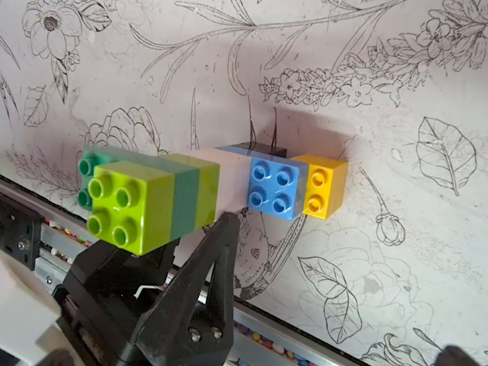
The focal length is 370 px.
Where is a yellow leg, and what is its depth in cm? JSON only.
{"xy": [323, 186], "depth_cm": 24.4}
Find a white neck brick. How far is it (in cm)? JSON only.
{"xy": [235, 178], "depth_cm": 22.8}
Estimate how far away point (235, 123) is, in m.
0.311
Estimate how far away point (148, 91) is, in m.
0.350
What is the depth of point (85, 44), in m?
0.384
